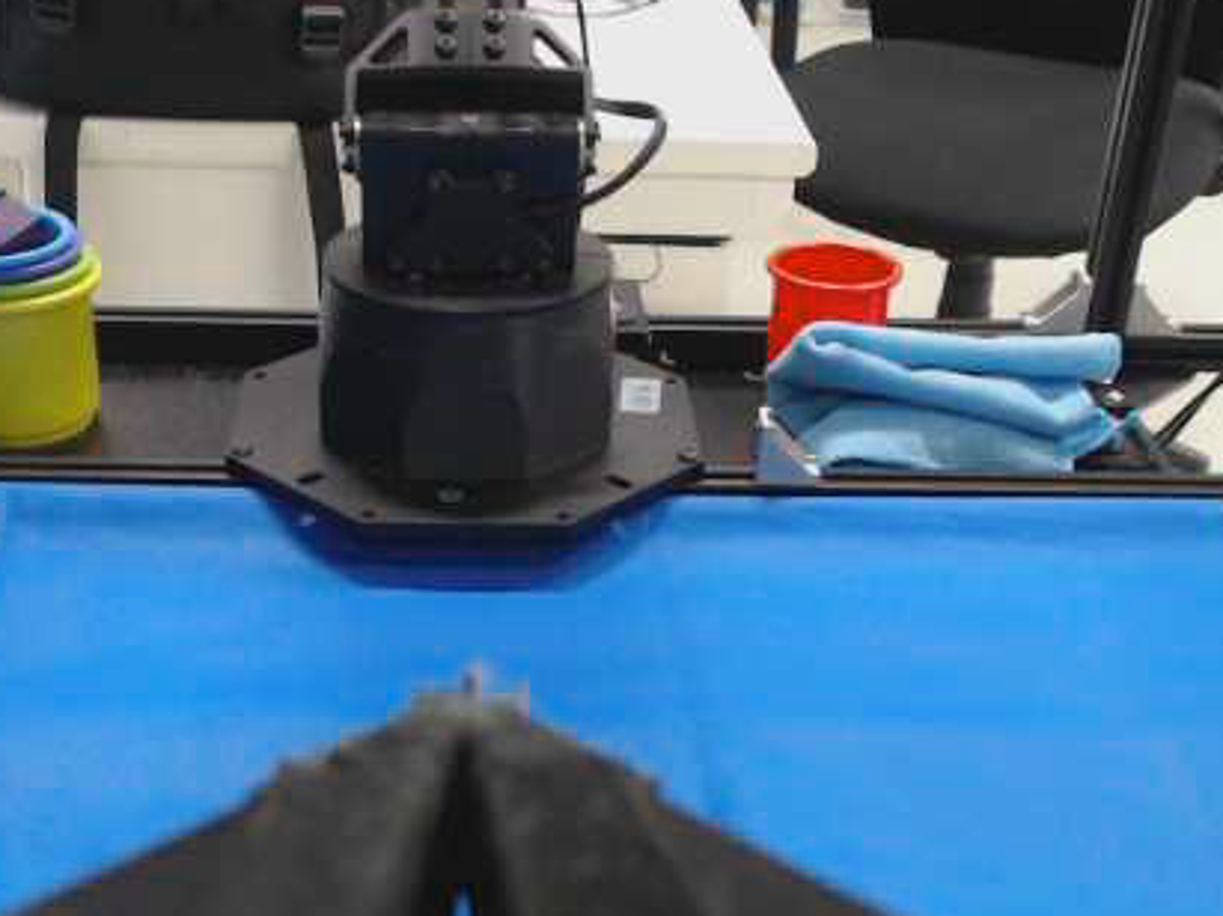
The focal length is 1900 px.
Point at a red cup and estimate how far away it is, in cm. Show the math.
Position in the image: (831, 286)
Opposite edges: (772, 298), (891, 298)
Size in pixels = 891 - 772 = 119 px
Real size ≈ 5.3 cm
Distance = focal length · real size / size in pixels = 1900 · 5.3 / 119 = 84.6 cm
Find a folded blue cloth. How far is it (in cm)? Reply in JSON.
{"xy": [944, 397], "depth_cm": 78.4}
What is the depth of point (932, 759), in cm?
60.6
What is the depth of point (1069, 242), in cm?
176.0
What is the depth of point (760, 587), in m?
0.70
